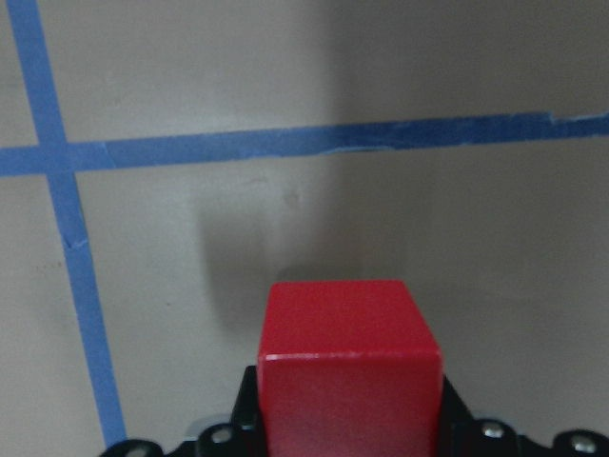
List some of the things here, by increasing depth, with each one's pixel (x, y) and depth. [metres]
1. blue tape: [51, 157], 0.156 m
2. blue tape: [77, 157], 0.157 m

